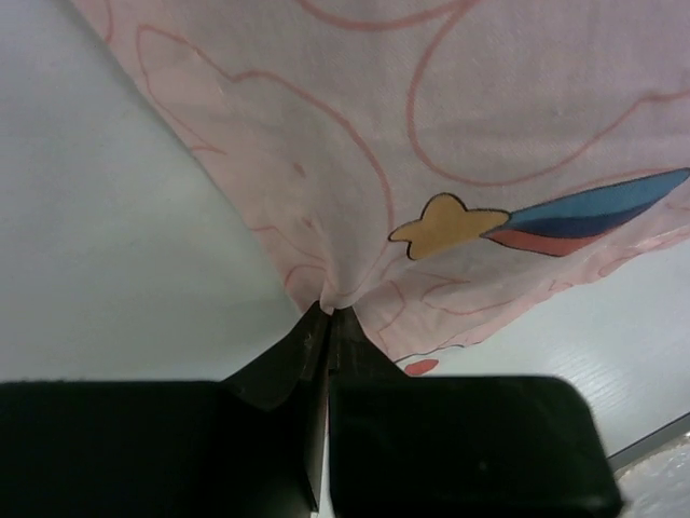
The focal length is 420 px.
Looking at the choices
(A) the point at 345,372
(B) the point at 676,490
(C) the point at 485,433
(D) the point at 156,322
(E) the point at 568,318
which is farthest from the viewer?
(B) the point at 676,490

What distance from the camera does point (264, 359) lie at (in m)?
0.09

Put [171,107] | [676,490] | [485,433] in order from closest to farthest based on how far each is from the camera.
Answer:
[485,433]
[171,107]
[676,490]

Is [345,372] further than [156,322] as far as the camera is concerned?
No

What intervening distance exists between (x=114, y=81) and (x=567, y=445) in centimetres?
11.7

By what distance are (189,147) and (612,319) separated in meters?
0.19

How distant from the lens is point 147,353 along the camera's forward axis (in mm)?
139

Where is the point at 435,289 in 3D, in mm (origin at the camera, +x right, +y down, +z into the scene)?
(32, 9, 148)

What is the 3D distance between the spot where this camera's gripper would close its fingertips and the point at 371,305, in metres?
0.02

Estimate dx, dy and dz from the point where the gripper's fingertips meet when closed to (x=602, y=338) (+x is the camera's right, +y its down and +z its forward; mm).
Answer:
(128, 18, 47)

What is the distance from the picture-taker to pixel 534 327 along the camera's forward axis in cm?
18.3

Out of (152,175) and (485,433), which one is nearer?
(485,433)

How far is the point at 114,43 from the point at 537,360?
0.20 metres

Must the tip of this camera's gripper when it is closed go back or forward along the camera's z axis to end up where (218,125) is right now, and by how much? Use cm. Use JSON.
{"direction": "back", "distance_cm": 3.8}

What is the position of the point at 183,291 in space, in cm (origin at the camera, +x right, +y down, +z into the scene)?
(-5.1, 0.9, 13.3)

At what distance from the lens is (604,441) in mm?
242

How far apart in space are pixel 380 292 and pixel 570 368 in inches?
4.73

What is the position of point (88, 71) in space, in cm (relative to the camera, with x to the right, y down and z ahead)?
(-6.0, -4.6, 9.8)

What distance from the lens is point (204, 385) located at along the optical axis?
0.113ft

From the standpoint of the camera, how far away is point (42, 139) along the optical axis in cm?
10.2

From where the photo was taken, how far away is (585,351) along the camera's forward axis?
0.20 m

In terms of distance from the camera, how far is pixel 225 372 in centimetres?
15.4

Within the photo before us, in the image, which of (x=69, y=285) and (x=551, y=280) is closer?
(x=69, y=285)

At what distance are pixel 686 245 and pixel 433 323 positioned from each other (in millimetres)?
120

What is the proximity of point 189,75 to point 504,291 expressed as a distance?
0.12m

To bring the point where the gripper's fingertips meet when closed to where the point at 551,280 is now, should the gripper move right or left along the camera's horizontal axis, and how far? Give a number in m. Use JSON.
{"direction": "right", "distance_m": 0.086}

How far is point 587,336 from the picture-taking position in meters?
0.19
